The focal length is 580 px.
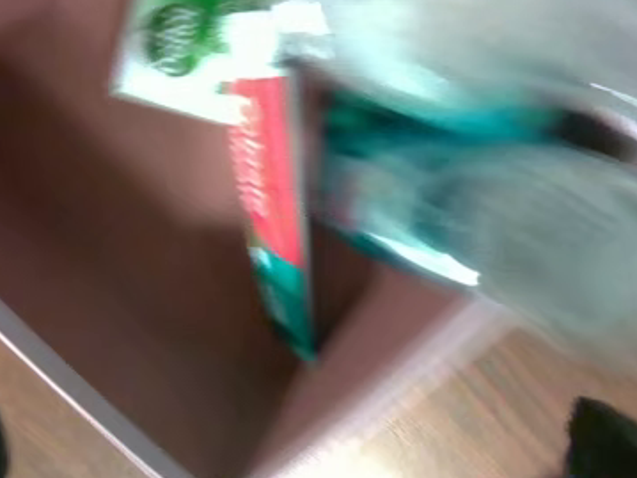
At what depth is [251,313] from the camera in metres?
0.274

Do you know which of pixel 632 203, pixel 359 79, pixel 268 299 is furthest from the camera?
pixel 268 299

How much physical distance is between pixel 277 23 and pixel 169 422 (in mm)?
148

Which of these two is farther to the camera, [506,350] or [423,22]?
[506,350]

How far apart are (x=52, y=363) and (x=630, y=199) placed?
6.79 inches

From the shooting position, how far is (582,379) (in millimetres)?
296

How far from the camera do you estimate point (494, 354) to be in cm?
29.0

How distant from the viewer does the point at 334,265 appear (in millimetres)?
268

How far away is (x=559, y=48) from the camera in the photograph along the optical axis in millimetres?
94

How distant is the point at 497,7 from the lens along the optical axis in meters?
0.097

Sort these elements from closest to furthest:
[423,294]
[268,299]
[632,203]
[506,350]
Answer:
1. [632,203]
2. [423,294]
3. [268,299]
4. [506,350]

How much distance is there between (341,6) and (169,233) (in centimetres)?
15.5

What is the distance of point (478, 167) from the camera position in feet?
0.379

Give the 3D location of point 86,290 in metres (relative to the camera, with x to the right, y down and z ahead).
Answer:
(-0.099, 0.022, 0.239)

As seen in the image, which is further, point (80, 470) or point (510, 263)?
point (80, 470)

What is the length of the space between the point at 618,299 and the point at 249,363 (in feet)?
0.682

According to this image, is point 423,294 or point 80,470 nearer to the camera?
point 423,294

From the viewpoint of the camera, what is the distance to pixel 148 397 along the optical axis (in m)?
0.217

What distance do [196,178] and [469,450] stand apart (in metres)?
0.193

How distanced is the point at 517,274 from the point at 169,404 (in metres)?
0.164

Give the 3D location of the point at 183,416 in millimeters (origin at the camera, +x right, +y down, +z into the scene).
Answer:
(-54, 70, 226)

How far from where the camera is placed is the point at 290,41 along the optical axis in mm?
160

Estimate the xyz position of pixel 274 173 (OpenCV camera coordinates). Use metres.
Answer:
(-0.017, -0.025, 0.221)
